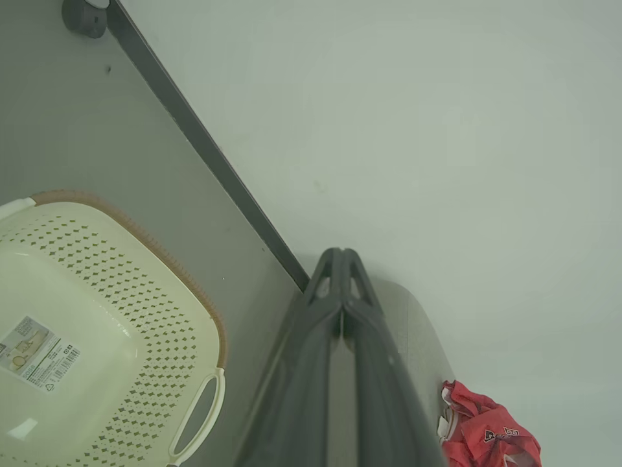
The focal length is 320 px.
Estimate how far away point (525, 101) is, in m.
0.507
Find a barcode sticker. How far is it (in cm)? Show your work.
Pixel: (34, 354)
Endpoints: (5, 336), (66, 373)
Size in pixels = sqrt((66 - 5)^2 + (373 - 336)^2) = 71 px
Physical size ≈ 8.1 cm
Distance = focal length * physical size / size in pixels = 320 * 8.1 / 71 = 36.5 cm
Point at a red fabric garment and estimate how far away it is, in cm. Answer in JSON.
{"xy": [489, 442], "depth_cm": 55.5}
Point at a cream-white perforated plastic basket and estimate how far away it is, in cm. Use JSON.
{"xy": [74, 342], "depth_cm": 40.8}
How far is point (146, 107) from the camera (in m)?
0.586
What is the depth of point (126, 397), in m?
0.447
